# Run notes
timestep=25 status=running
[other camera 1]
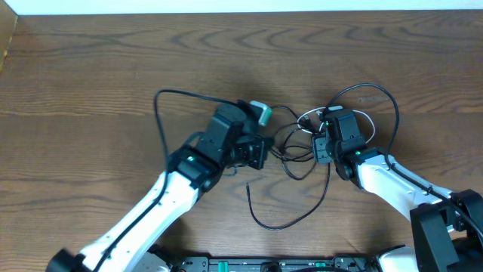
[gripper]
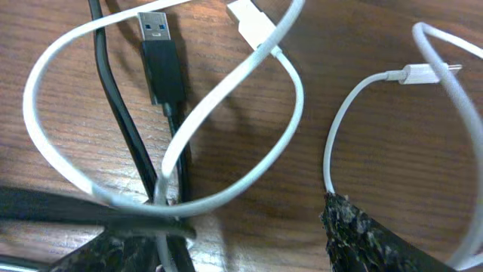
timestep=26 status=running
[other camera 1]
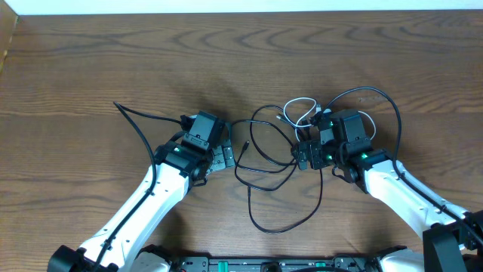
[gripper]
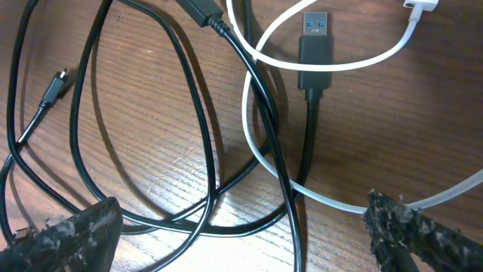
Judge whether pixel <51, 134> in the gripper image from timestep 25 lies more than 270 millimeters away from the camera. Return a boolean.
False
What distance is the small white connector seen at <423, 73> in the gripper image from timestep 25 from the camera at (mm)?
~119 millimeters
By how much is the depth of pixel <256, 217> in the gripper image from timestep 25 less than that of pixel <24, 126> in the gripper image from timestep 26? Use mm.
78 millimeters
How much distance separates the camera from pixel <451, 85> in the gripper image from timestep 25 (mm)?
~119 millimeters
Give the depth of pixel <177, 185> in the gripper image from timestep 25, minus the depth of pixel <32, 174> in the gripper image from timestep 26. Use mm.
-68 millimeters
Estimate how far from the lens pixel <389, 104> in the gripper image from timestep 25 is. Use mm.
~118 millimeters
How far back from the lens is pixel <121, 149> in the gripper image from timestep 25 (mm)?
~114 millimeters
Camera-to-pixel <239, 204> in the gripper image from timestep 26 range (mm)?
~140 millimeters
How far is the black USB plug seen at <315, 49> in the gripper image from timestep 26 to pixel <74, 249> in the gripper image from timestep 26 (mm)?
~130 millimeters
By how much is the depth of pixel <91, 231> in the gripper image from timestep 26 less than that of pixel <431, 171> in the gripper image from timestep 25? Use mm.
40 millimeters
